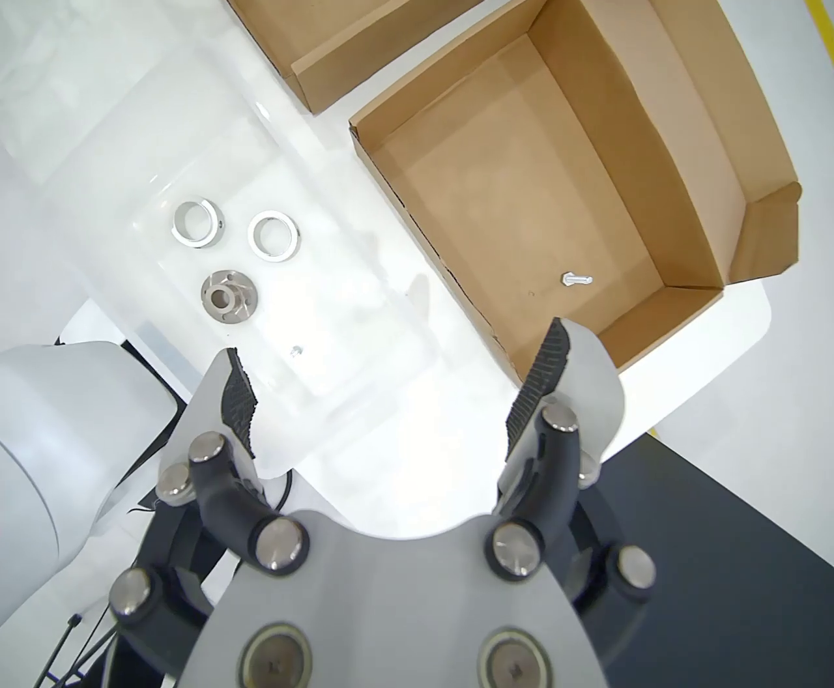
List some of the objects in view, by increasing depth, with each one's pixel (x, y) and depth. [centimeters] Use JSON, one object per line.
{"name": "silver bolt", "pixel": [515, 548], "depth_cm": 5.5}
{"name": "silver bolt", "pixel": [279, 543], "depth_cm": 5.6}
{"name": "silver bolt", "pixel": [131, 588], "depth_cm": 5.9}
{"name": "silver bolt", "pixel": [636, 566], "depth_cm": 6.2}
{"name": "silver bolt", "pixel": [589, 473], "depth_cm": 7.4}
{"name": "silver bolt", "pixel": [174, 481], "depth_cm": 7.7}
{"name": "silver bolt", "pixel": [208, 445], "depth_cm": 7.9}
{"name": "silver bolt", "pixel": [557, 415], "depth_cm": 8.0}
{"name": "brown cardboard box", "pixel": [323, 49], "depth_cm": 22.4}
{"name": "silver metal ring", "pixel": [178, 229], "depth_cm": 30.0}
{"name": "silver metal ring", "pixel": [257, 223], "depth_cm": 30.2}
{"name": "metal flanged hub", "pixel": [230, 297], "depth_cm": 30.6}
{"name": "brown cardboard box", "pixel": [607, 167], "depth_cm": 30.8}
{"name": "clear plastic bin", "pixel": [326, 349], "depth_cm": 34.7}

